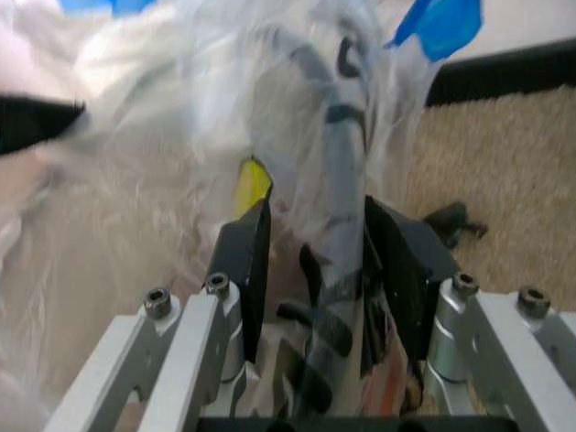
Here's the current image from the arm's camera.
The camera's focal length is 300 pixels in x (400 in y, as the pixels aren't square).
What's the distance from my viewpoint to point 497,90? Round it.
0.36 m or so.
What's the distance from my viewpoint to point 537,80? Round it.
0.34 m or so.
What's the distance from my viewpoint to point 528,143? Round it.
0.34 m or so.
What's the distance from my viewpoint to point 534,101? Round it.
0.35 m or so.
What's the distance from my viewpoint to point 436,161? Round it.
0.38 m or so.
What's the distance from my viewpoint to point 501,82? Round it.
0.36 m or so.
